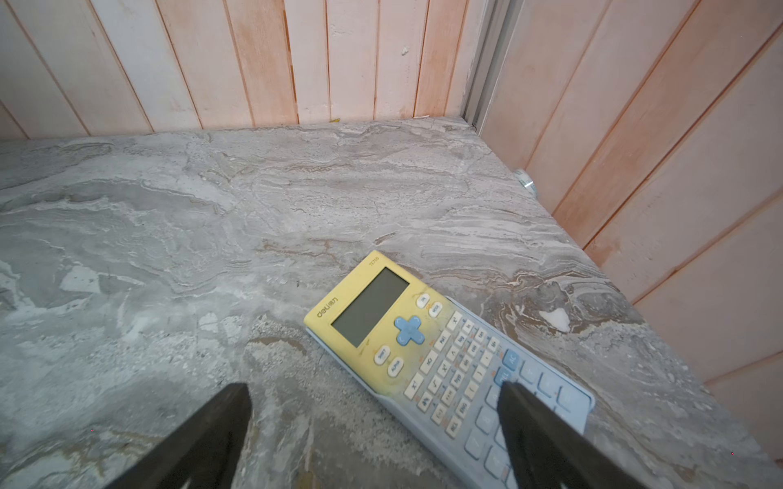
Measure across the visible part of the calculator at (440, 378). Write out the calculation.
Real span ≈ 8.4 cm
Edges: (400, 421), (491, 325)
Span in pixels = sqrt((491 - 400)^2 + (421 - 325)^2) = 132 px
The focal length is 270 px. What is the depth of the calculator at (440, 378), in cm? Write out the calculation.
Depth = focal length * real span / span in pixels = 270 * 8.4 / 132 = 17.2 cm
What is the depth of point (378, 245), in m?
0.249
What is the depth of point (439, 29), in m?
0.369
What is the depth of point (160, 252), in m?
0.228
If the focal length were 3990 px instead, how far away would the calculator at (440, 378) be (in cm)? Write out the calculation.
Depth = focal length * real span / span in pixels = 3990 * 8.4 / 132 = 253.9 cm
